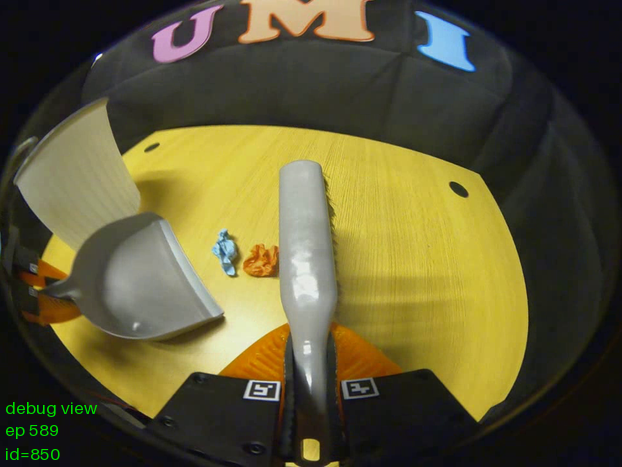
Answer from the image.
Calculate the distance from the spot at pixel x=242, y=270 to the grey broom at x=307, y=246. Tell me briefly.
Looks like 0.126 m.
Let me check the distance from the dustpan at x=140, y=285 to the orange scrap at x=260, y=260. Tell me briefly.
~0.166 m
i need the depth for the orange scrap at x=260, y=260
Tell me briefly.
That's 0.210 m.
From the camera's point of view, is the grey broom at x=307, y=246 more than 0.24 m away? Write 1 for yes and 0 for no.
0
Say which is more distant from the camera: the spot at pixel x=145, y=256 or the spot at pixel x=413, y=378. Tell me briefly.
The spot at pixel x=145, y=256 is deeper.
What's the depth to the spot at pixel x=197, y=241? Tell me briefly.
Depth: 0.237 m.
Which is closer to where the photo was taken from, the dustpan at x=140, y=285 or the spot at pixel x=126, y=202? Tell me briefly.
Going with the dustpan at x=140, y=285.
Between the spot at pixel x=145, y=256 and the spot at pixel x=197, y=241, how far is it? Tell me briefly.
0.084 m or so.
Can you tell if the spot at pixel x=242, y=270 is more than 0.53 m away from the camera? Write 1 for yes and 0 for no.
0
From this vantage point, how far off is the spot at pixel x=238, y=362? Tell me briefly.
That's 0.082 m.
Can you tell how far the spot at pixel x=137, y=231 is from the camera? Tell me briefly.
That's 0.238 m.
